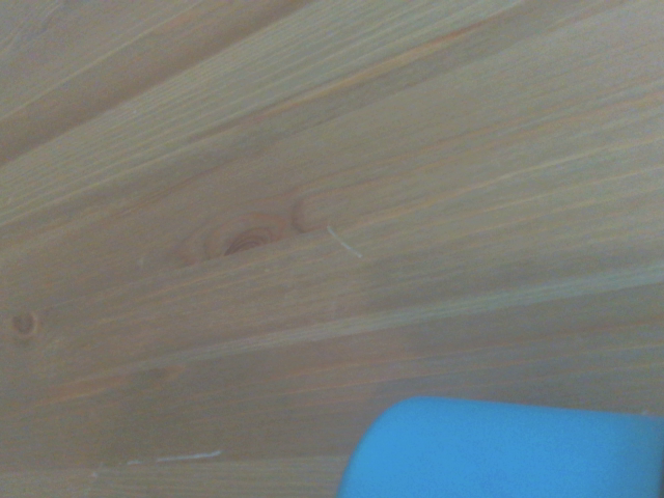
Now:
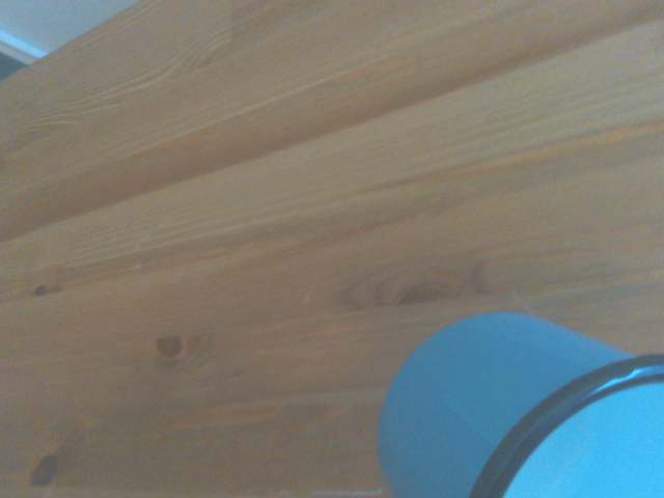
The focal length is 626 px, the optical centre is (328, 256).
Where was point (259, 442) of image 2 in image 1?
[106, 414]
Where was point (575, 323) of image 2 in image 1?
[385, 253]
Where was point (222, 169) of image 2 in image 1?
[62, 131]
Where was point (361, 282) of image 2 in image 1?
[192, 235]
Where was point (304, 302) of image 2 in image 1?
[141, 263]
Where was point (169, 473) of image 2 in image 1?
[28, 455]
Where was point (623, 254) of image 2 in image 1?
[425, 174]
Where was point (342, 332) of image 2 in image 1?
[177, 290]
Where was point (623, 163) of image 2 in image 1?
[421, 76]
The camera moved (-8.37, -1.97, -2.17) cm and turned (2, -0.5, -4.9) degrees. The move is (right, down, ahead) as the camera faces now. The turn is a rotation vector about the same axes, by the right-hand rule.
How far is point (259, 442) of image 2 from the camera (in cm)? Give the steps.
Same point in image 1: (106, 414)
Lens distortion: small
Without the rotation = (106, 414) rotated by (-2, 0.5, 4.9) degrees = (96, 417)
Parallax in x = 96 − 259 = -163 px
Pixels from centre = 96 − 328 = -232 px
Depth = (focal length × move right − pixels from centre × move ahead) ÷ parallax = (626 × (-8.37) − (-232) × (-2.17)) ÷ (-163) = (-5239.62 − 503.44) ÷ (-163) = -5743.06 ÷ (-163) = 35.2 cm
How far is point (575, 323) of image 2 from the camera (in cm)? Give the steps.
Same point in image 1: (385, 253)
Lens distortion: small
Without the rotation = (385, 253) rotated by (-2, 0.5, 4.9) degrees = (390, 280)
Parallax in x = 390 − 575 = -185 px
Pixels from centre = 390 − 328 = 62 px
Depth = (focal length × move right − pixels from centre × move ahead) ÷ parallax = (626 × (-8.37) − 62 × (-2.17)) ÷ (-185) = (-5239.62 − (-134.54)) ÷ (-185) = -5105.08 ÷ (-185) = 27.6 cm
